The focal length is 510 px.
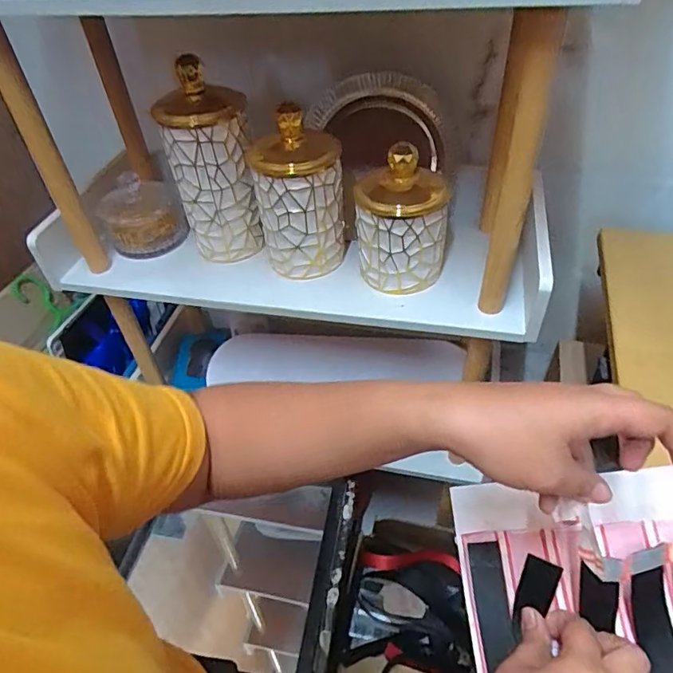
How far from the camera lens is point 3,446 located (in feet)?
0.677

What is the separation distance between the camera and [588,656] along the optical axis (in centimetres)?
31.8

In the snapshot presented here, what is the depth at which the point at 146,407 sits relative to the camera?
0.320 metres

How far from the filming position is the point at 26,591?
20.2 cm

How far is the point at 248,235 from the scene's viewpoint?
0.664m

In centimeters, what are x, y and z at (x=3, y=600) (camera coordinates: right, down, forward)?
(-12.6, 9.9, 19.4)

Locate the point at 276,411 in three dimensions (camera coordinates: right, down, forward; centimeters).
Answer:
(-4.2, 5.3, 35.8)

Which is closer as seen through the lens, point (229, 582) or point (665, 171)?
point (665, 171)

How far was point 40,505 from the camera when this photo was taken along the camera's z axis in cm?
21.6

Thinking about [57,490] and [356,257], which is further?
[356,257]

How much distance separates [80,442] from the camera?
0.805 feet

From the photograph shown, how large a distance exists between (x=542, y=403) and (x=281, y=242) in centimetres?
39.9

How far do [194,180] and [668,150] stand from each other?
644 mm

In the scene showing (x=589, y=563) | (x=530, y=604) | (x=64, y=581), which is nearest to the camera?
(x=64, y=581)

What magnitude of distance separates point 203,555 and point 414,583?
113.7 cm

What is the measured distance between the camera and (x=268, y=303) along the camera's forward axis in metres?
0.602

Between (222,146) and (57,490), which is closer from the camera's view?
(57,490)

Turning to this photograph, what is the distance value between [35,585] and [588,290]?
872 millimetres

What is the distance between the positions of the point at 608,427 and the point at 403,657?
693mm

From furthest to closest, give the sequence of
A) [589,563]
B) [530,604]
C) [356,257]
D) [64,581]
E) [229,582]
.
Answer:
[229,582]
[356,257]
[530,604]
[589,563]
[64,581]

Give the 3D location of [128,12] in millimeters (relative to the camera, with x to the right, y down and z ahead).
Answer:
(-177, -277, 438)

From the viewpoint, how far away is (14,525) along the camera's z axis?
205mm

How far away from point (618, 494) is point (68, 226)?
2.208 feet
